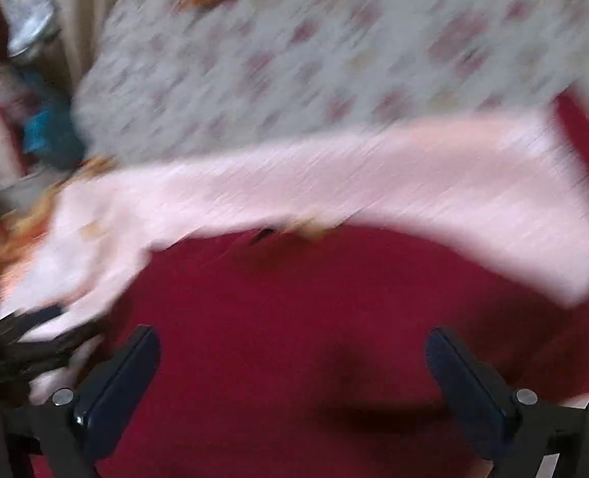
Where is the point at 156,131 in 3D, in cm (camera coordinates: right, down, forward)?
(-25.5, -19.9, 52.4)

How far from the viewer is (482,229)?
0.807ft

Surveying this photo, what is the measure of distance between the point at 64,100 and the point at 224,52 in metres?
0.88

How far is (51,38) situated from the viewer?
729 mm

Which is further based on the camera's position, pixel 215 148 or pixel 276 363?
pixel 215 148

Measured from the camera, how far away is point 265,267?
0.950 feet

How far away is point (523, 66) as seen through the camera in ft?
0.71

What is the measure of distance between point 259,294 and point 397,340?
119 millimetres

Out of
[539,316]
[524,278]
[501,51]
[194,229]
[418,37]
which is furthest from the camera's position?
[194,229]

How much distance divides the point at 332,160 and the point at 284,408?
23.9 cm

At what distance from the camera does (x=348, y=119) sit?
33.1 cm

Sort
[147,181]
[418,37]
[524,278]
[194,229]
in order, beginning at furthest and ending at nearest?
[147,181] → [194,229] → [418,37] → [524,278]

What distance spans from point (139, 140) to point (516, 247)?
0.63 meters

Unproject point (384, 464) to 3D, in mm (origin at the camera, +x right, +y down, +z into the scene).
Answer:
(48, 118, 129)

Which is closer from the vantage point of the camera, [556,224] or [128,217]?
[556,224]

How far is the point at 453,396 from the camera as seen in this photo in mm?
86

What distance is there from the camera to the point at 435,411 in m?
0.14

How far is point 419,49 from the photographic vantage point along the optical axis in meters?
0.27

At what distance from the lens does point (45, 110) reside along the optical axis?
0.73m

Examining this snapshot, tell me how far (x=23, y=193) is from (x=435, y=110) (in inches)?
64.12

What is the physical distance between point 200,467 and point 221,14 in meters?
0.53

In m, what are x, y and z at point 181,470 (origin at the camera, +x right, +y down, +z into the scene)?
(-0.073, 0.151, 0.156)

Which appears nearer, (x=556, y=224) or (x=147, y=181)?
(x=556, y=224)
